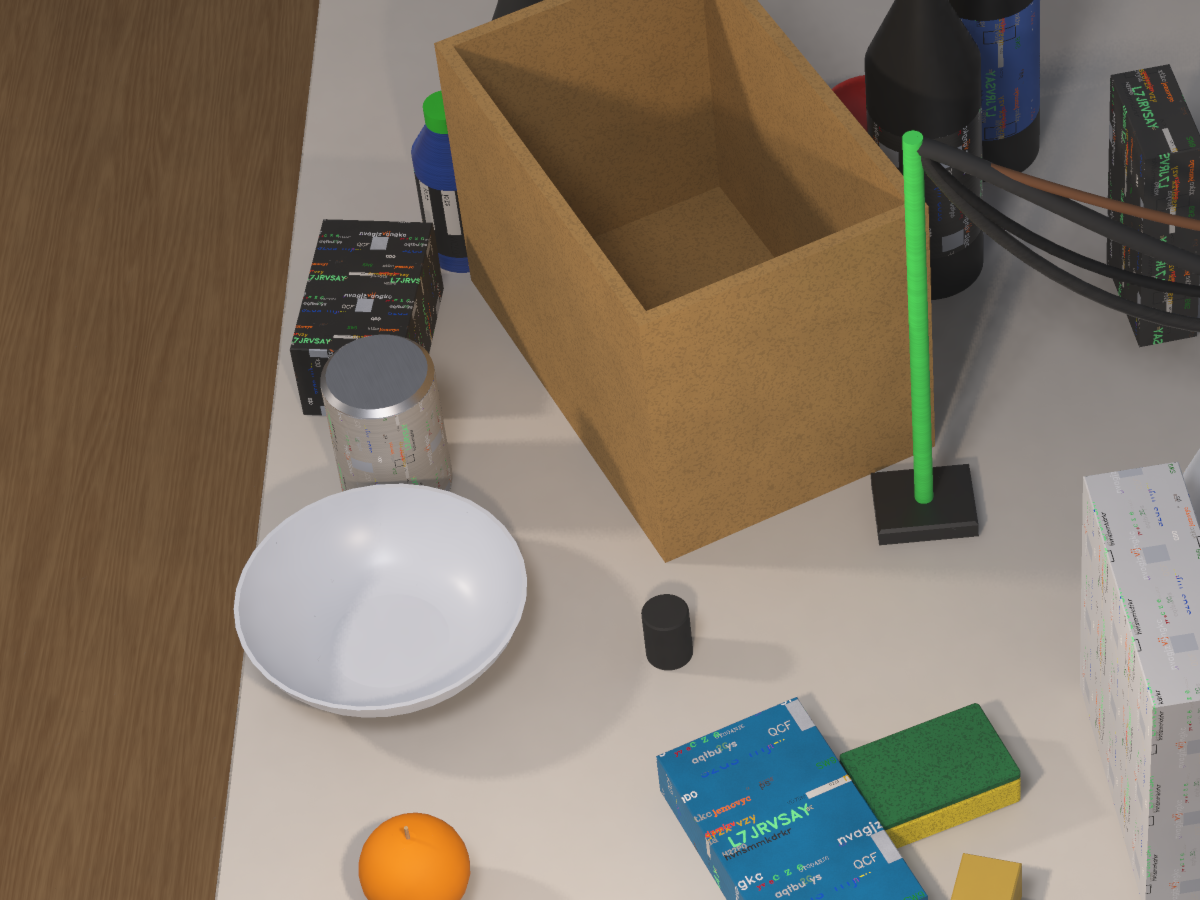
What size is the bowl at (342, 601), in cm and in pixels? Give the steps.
True span ~ 18.4 cm
Edges: (235, 601), (525, 601)
Span in pixels = 525 - 235 = 290 px
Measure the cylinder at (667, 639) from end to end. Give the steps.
True span ~ 4.9 cm
Edges: (662, 594), (671, 669)
Span in pixels = sqrt((671 - 662)**2 + (669 - 594)**2) = 76 px
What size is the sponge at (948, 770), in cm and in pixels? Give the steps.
True span ~ 9.3 cm
Edges: (866, 802), (1006, 748)
Span in pixels = sqrt((1006 - 866)**2 + (802 - 748)**2) = 150 px
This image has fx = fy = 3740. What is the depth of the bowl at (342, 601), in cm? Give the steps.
Depth = focal length * true span / span in pixels = 3740 * 18.4 / 290 = 237.3 cm
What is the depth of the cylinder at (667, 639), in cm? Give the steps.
Depth = focal length * true span / span in pixels = 3740 * 4.9 / 76 = 241.1 cm
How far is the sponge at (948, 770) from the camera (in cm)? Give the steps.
Depth = focal length * true span / span in pixels = 3740 * 9.3 / 150 = 231.9 cm
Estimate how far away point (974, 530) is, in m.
2.401
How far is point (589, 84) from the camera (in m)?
2.518
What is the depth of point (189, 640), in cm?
333.1
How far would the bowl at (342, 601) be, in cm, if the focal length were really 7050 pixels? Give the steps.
Depth = focal length * true span / span in pixels = 7050 * 18.4 / 290 = 447.3 cm
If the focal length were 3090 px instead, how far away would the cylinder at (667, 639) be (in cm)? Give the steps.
Depth = focal length * true span / span in pixels = 3090 * 4.9 / 76 = 199.2 cm
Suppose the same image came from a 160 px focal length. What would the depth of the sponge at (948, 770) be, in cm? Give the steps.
Depth = focal length * true span / span in pixels = 160 * 9.3 / 150 = 9.9 cm
